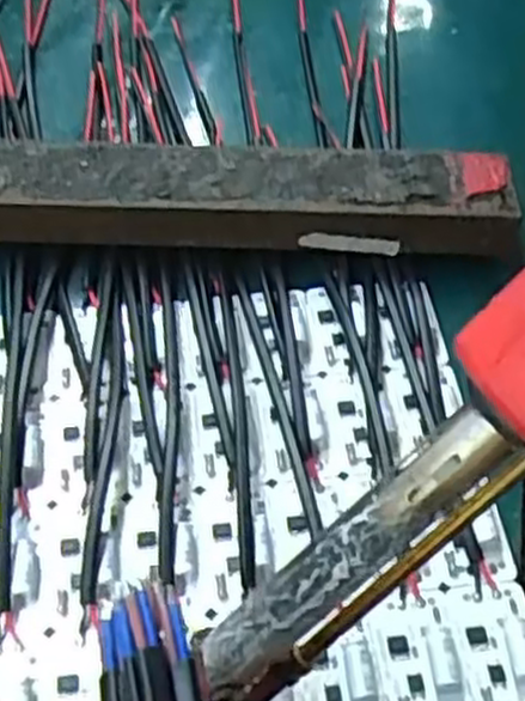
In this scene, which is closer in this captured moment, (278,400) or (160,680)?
(160,680)

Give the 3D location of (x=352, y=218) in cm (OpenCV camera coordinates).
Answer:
(2.8, -4.2, 29.5)

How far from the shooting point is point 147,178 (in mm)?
300

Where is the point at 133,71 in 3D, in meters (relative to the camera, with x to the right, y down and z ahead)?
(-0.051, -0.111, 0.368)

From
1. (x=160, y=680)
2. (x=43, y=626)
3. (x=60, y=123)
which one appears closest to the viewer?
(x=160, y=680)

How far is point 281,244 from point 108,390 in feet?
0.244

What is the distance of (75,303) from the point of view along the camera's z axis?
0.297 meters

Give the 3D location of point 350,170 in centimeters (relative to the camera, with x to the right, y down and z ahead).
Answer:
(2.9, -5.9, 30.3)

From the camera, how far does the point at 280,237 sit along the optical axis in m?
0.301

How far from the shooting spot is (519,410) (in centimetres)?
16.3

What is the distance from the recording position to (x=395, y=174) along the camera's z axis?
0.988 feet

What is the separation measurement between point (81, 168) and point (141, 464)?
0.104 metres

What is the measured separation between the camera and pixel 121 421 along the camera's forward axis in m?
0.269

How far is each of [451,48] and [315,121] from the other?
78 millimetres

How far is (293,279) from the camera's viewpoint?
302 mm

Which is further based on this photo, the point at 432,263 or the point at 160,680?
the point at 432,263

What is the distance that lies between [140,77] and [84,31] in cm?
4.7

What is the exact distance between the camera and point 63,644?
0.756 feet

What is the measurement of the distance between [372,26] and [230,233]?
6.24 inches

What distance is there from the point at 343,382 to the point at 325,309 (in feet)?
0.092

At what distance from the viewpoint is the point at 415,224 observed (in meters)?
0.295

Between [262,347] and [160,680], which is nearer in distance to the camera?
[160,680]

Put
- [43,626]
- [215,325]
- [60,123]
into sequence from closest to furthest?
[43,626] < [215,325] < [60,123]
